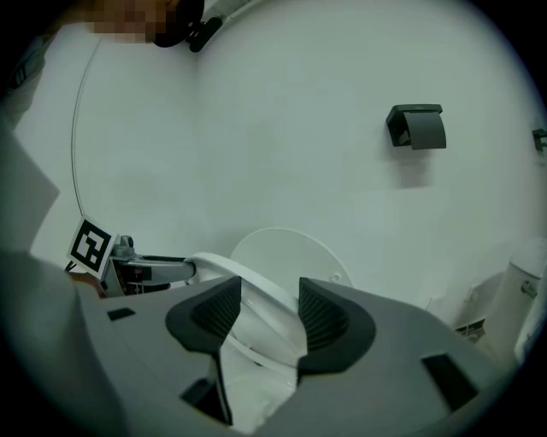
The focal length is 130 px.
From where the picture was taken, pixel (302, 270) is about 23.7 cm away.
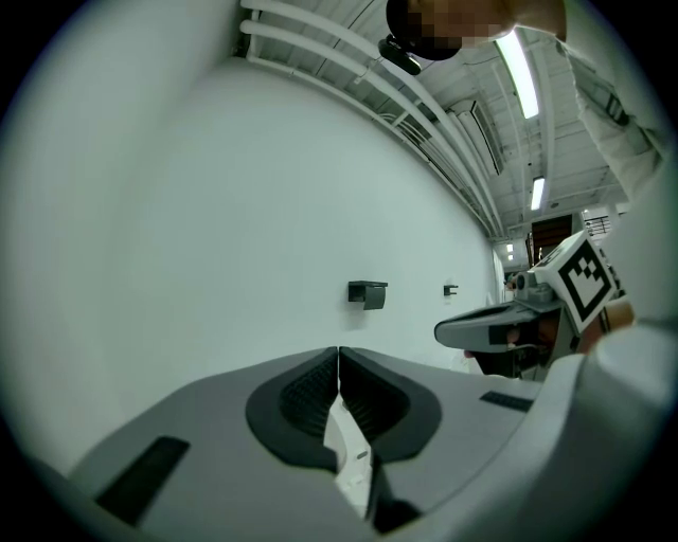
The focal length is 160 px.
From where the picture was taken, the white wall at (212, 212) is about 48.4 cm away.
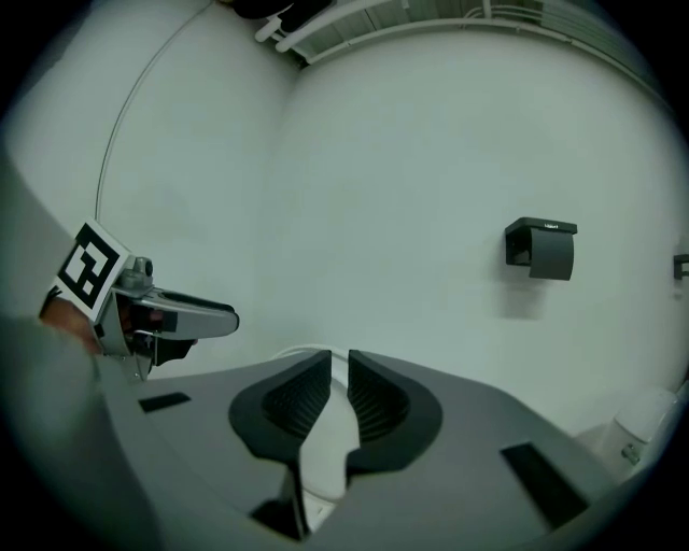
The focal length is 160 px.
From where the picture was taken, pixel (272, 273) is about 74.1 cm away.
